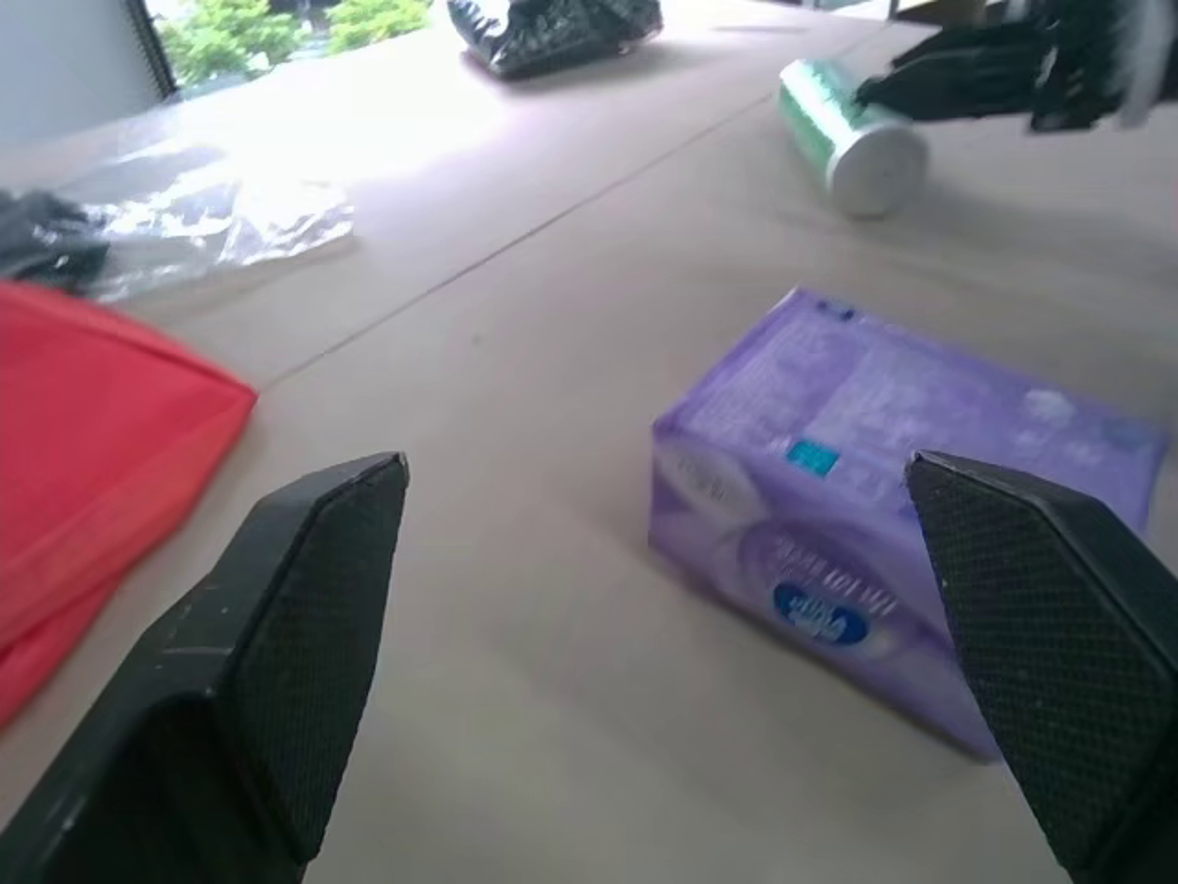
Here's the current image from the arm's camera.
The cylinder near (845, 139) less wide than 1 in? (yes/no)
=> No.
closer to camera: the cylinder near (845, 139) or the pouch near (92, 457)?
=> pouch
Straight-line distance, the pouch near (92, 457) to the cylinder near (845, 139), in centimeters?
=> 38
